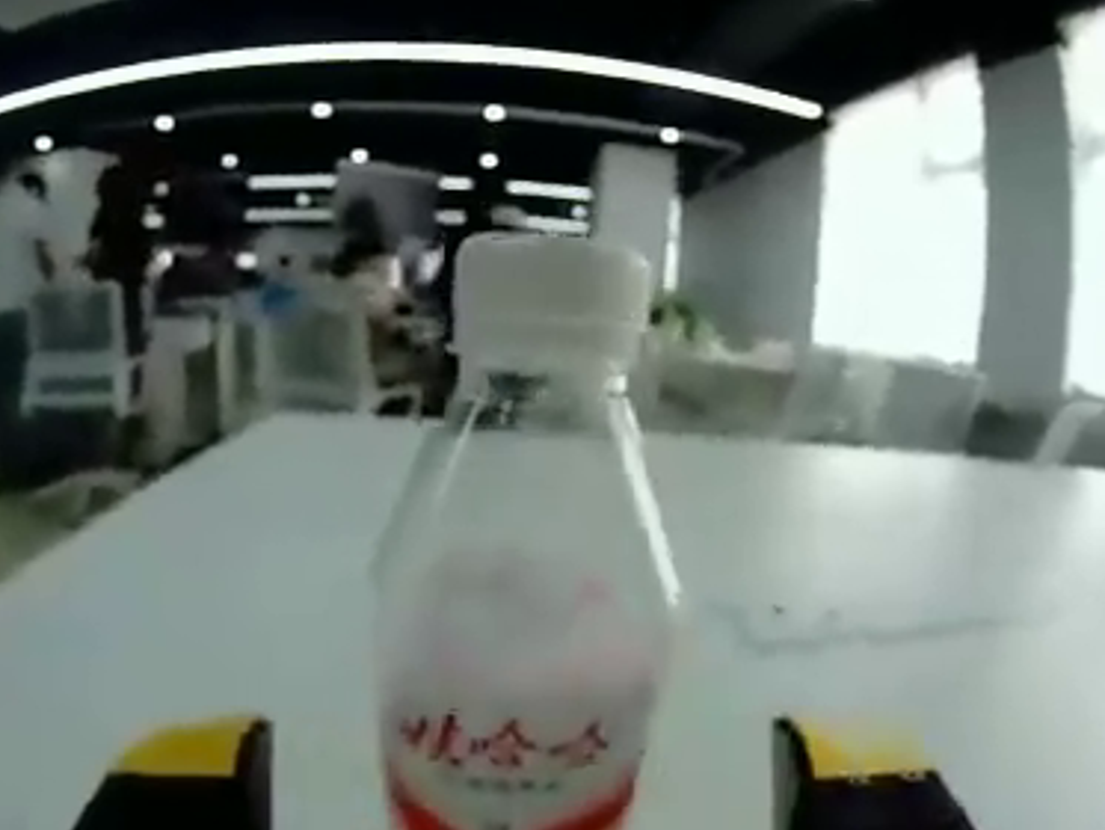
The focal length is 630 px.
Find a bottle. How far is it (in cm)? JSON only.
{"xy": [522, 564], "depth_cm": 9.4}
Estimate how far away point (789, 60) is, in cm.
339.6
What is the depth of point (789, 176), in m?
4.41
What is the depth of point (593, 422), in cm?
9.4
